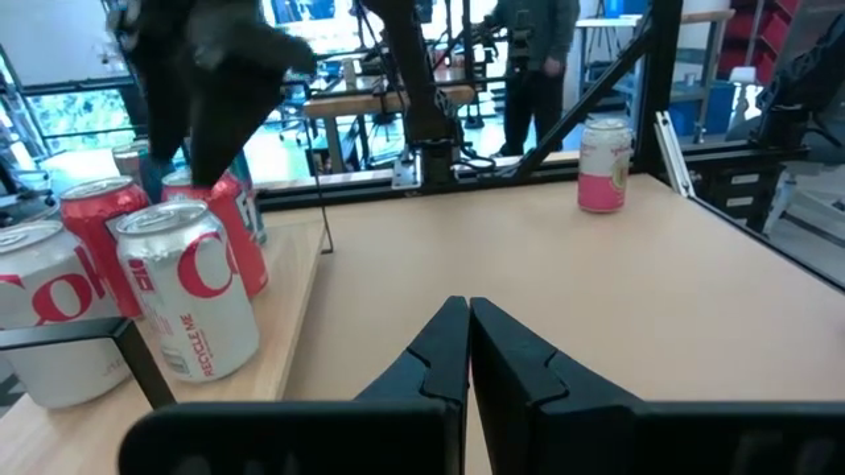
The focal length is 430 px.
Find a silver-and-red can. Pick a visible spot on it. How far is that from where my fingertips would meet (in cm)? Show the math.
Where the fingertips would meet: at (466, 316), depth ≈ 11.0 cm
Silver-and-red can: at (174, 251), depth ≈ 26.5 cm
Forward = object depth - fingertip depth = 26.5 - 11.0 = 15.5 cm
Right of the fingertips ≈ -16.7 cm
Down from the fingertips ≈ -1.3 cm
Total distance = √(forward² + right² + down²) = √(15.5² + (-16.7)² + (-1.3)²) = 22.8 cm
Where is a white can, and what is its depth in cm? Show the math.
Position in the image: (609, 137)
Opposite edges: (601, 212), (608, 118)
Span in the image = √((608 - 601)² + (212 - 118)²) = 94 px
Physical span ≈ 12.7 cm
Distance from the camera = focal length · physical span / span in the image = 430 · 12.7 / 94 = 58.1 cm
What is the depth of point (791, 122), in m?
0.682
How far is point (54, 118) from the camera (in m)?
2.832
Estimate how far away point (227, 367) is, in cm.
31.5
